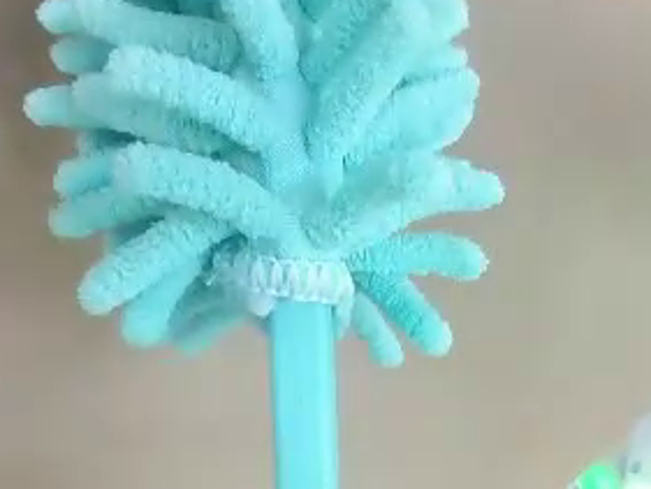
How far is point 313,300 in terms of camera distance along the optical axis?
12.6cm

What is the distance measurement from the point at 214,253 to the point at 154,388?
152 millimetres

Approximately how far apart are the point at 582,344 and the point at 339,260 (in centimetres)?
28.8

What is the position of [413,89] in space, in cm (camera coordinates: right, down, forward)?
(1.4, -2.5, 13.6)

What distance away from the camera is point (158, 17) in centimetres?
12.4

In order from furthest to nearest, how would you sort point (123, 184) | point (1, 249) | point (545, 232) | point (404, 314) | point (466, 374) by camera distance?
point (545, 232) → point (466, 374) → point (1, 249) → point (404, 314) → point (123, 184)

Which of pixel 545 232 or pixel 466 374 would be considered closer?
pixel 466 374

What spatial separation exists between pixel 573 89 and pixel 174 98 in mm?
305

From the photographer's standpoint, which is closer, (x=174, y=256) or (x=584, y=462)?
(x=174, y=256)

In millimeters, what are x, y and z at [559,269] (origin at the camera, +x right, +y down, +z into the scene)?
(107, 10, 375)

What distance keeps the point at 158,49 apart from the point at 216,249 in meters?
0.03

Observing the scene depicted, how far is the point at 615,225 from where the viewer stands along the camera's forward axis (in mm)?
399

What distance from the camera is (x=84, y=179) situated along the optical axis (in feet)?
0.42

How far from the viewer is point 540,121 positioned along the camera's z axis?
368 millimetres

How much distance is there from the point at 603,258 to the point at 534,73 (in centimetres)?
9.7

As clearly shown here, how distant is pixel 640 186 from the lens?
41.1 cm

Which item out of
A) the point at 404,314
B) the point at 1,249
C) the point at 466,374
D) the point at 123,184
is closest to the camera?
the point at 123,184

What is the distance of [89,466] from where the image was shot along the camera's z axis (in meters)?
0.25

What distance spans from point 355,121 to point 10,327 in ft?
0.51

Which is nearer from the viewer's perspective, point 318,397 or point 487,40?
point 318,397

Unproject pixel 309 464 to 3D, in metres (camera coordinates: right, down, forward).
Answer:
(-0.002, 0.033, 0.125)

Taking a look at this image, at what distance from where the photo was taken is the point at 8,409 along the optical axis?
0.24 m

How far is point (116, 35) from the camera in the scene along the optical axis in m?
0.13
